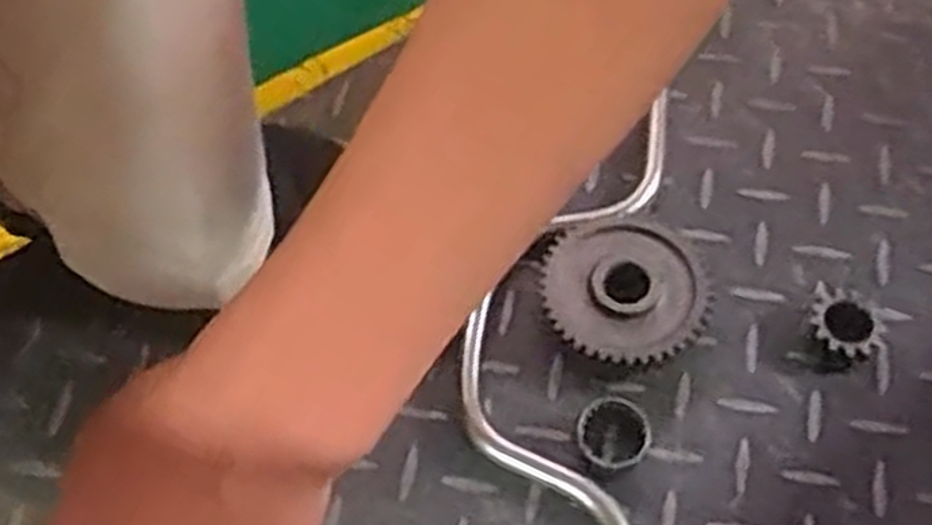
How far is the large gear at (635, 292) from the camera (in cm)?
45.6
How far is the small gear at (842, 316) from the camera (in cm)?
44.8
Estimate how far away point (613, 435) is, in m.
0.42
